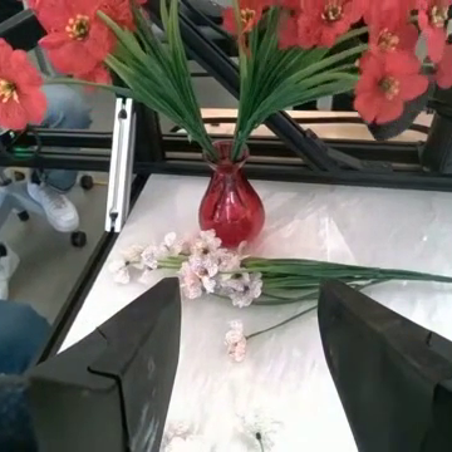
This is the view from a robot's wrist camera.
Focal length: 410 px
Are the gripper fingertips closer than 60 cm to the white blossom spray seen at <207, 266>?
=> Yes.
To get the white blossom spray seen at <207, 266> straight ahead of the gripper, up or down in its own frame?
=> Down.
